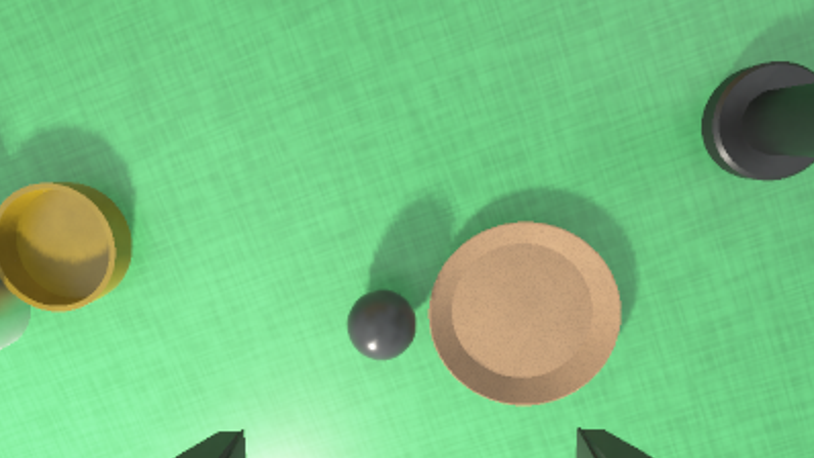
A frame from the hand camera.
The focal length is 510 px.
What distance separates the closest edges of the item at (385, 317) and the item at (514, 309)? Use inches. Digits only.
0.5
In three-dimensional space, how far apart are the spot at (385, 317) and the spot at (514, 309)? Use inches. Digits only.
4.6
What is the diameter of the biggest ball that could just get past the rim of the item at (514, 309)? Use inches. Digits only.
6.1
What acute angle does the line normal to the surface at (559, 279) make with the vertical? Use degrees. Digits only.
0
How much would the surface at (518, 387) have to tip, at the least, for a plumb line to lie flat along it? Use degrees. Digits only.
59
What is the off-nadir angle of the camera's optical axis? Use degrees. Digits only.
10
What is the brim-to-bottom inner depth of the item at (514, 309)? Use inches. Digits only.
0.5
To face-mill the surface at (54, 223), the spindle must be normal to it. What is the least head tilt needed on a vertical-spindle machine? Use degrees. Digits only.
0
